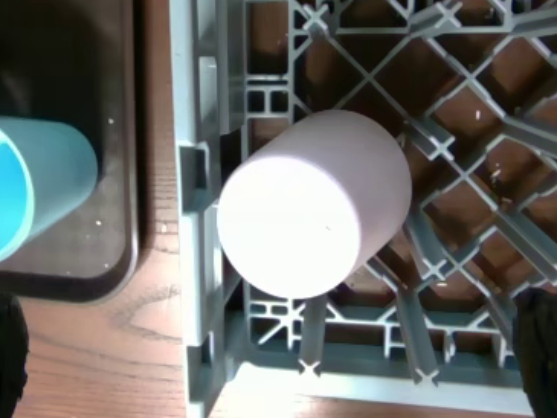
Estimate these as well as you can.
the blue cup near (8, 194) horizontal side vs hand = left
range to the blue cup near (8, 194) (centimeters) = 30
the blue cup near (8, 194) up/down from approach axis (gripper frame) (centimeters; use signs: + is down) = 8
